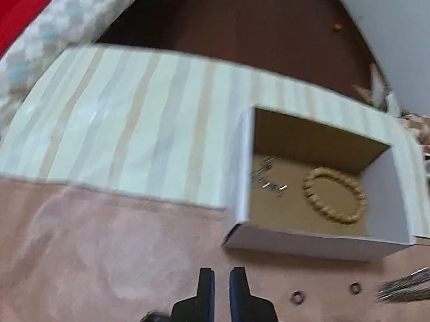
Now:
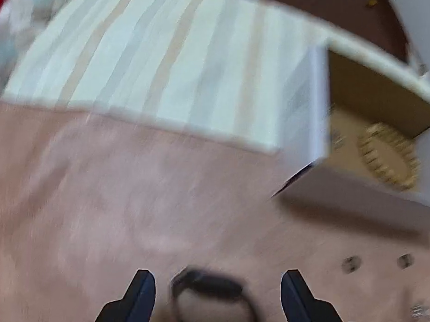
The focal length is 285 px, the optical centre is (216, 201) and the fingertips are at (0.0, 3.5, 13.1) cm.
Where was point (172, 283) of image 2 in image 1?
out of view
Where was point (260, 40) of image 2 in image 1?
[207, 102]
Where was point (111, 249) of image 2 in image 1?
[91, 299]
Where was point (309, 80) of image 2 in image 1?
[240, 143]
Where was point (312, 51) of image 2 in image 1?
[244, 113]
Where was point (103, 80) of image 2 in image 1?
[74, 156]
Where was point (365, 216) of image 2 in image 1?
[308, 254]
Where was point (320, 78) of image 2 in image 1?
[246, 145]
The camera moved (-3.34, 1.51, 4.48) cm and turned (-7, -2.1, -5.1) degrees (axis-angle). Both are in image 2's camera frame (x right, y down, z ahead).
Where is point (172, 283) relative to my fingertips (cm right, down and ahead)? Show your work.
In image 1: out of view, so can't triangulate
Depth by eye ≈ 19.1 cm
Right of the camera ≈ -3.1 cm
Down from the camera ≈ 5.7 cm
Offset = (right, down, depth) − fingertips = (-3.1, 5.7, 19.1) − (0.0, 3.5, 13.1) = (-3.1, 2.2, 6.0) cm
Between the fingers? no
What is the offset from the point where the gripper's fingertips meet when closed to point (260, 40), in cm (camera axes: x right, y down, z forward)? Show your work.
In image 1: (207, 102)
Lens distortion: too large to triangulate
Depth by eye ≈ 27.2 cm
Right of the camera ≈ 4.7 cm
Down from the camera ≈ -17.6 cm
Offset = (right, down, depth) − fingertips = (4.7, -17.6, 27.2) − (0.0, 3.5, 13.1) = (4.7, -21.1, 14.1) cm
Between the fingers? no
